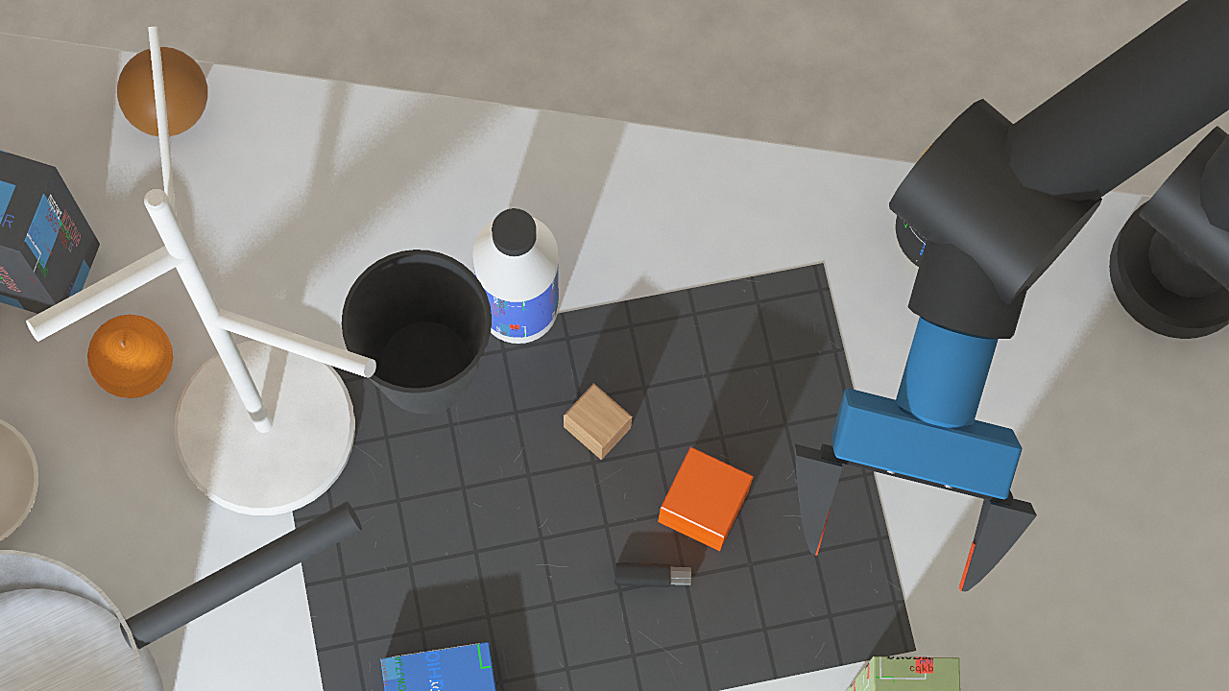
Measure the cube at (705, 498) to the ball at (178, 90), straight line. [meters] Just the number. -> 0.49
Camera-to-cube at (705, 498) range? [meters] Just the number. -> 1.72
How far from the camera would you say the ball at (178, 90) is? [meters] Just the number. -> 1.78
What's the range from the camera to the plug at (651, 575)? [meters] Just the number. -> 1.74
